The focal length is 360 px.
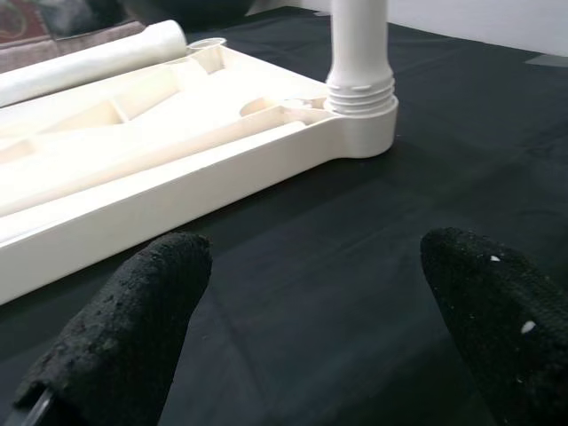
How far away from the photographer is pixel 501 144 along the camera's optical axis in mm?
268

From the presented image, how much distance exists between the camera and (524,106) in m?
0.309

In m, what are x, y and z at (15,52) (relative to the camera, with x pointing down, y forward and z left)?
(-0.380, 0.857, 0.639)

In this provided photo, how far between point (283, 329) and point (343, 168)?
0.137m

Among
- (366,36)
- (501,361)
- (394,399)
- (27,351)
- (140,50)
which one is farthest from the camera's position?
(140,50)

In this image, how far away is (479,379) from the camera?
76 mm

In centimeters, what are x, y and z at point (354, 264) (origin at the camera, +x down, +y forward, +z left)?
(2.7, 19.7, -3.6)

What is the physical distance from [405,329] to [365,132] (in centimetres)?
14.2

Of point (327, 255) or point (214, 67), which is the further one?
point (214, 67)

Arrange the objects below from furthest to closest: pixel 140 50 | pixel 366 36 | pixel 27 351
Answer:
pixel 140 50 → pixel 366 36 → pixel 27 351

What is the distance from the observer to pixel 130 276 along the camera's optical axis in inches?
2.72

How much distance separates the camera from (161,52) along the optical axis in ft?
1.350

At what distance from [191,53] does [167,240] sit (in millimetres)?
403

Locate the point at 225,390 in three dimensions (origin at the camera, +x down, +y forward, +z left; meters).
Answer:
(0.074, 0.153, 0.026)

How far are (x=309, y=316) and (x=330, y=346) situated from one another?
0.018 metres

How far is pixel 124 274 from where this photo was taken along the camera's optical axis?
0.230 feet

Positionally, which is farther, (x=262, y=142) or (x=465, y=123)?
(x=465, y=123)

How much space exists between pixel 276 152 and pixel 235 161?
29 millimetres

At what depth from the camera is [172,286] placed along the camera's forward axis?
78 millimetres

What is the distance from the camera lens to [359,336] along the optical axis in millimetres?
166

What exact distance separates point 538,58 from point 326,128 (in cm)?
30.4

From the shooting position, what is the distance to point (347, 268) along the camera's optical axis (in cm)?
19.5
